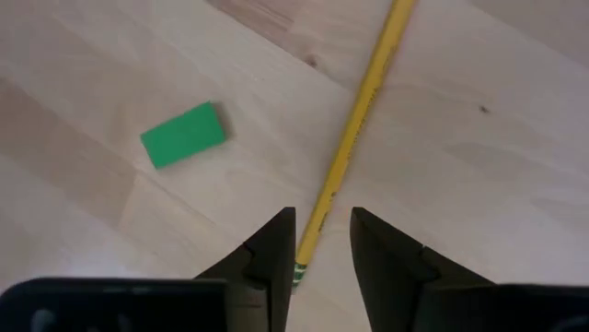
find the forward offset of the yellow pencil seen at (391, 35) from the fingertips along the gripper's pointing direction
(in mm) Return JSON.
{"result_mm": 29}
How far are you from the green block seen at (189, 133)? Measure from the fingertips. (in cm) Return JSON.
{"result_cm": 8.1}
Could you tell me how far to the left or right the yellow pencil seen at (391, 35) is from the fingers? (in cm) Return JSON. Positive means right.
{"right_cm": 2.6}
